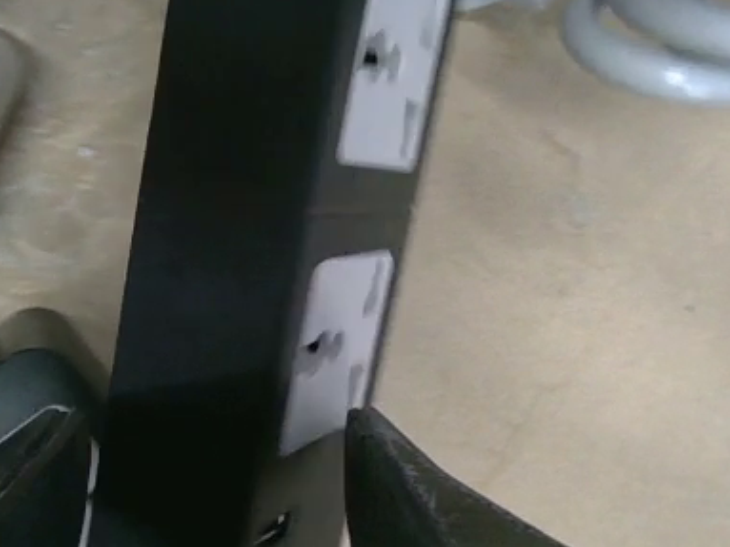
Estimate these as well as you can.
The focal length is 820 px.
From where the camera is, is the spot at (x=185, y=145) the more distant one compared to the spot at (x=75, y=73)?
No
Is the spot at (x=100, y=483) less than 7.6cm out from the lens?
No
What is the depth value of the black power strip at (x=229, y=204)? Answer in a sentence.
Measured from the camera, the black power strip at (x=229, y=204) is 11.8cm away.
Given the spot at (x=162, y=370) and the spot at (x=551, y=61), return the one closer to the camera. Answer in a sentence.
Checking the spot at (x=162, y=370) against the spot at (x=551, y=61), the one with less depth is the spot at (x=162, y=370).
